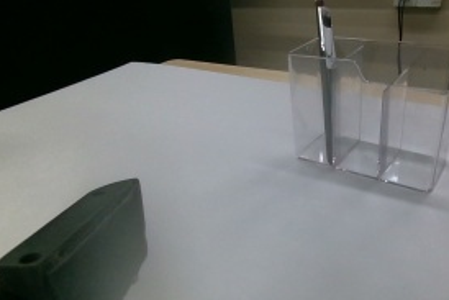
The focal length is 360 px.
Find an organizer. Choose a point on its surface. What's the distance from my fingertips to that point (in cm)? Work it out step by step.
Where the fingertips would meet: at (306, 188), depth: about 11.2 cm
Organizer: at (405, 102), depth: about 25.3 cm
Ahead = object depth - fingertip depth = 25.3 - 11.2 = 14.1 cm
Right of the fingertips: about 8.2 cm
Down from the fingertips: about -5.3 cm
Distance = sqrt(ahead^2 + right^2 + down^2) = sqrt(14.1^2 + 8.2^2 + (-5.3)^2) = 17.2 cm
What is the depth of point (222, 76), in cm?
57.2
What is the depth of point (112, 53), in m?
1.008
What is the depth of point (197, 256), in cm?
24.6
